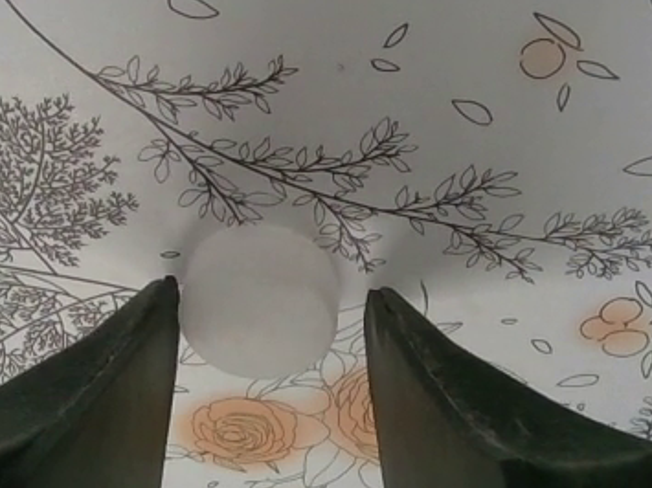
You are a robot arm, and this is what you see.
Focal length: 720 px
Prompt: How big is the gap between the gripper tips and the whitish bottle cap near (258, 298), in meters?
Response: About 0.015m

